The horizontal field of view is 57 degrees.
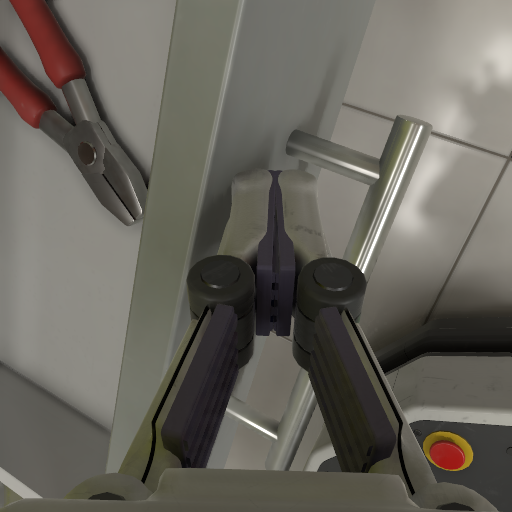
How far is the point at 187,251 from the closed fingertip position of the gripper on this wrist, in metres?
0.026

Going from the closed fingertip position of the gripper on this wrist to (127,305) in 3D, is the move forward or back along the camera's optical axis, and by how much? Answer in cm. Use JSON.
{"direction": "forward", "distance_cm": 13.3}

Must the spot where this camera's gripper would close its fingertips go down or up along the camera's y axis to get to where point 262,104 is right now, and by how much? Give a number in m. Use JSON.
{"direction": "up", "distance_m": 0.035}

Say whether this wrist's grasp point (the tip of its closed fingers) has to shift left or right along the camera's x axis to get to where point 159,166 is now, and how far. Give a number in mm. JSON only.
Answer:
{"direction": "left", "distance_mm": 31}

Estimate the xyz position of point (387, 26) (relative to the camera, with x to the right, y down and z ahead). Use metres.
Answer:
(0.169, -0.295, 0.604)

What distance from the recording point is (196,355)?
86 millimetres

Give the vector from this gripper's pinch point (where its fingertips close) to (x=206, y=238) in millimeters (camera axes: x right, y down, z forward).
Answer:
(-20, 3, 0)

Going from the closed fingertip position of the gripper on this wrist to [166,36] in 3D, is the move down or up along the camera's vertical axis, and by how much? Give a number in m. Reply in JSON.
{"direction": "up", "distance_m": 0.088}

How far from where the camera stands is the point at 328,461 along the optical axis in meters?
0.550

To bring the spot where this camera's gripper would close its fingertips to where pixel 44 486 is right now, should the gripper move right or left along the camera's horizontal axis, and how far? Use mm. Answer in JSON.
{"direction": "left", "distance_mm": 128}

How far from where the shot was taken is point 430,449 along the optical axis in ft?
1.566

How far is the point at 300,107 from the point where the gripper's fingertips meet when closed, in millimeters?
53

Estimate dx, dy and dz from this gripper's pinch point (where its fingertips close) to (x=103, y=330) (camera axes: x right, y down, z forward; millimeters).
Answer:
(-98, 53, 149)

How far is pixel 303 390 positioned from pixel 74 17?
0.200 meters

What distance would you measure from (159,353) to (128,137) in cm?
12.5

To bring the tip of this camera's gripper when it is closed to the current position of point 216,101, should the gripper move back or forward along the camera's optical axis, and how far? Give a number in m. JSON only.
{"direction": "back", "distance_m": 0.023}

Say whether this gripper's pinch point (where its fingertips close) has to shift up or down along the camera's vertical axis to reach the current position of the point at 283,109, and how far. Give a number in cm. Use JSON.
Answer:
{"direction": "up", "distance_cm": 3.9}

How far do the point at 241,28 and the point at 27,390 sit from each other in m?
0.308

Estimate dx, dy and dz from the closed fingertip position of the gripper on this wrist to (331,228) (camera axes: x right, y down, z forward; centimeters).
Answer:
(11.2, -3.5, 59.1)

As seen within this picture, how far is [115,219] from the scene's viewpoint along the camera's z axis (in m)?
0.252
